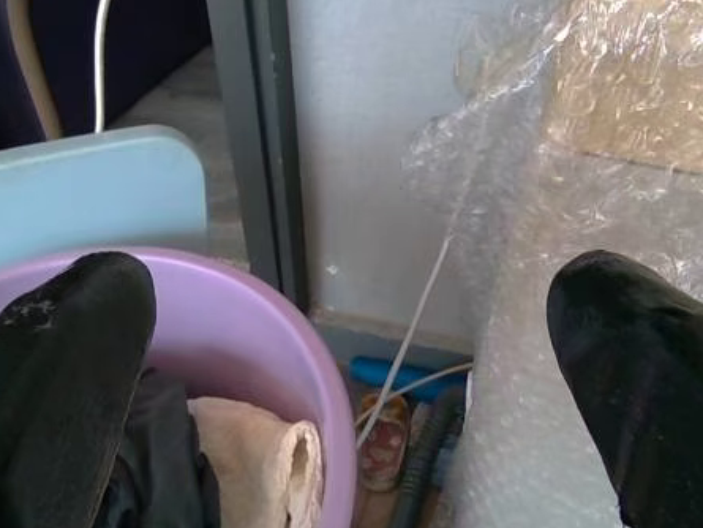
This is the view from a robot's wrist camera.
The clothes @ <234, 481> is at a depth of 34.9 centimeters.
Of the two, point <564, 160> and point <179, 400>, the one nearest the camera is point <564, 160>.
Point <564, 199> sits 19.9 centimeters from the camera.
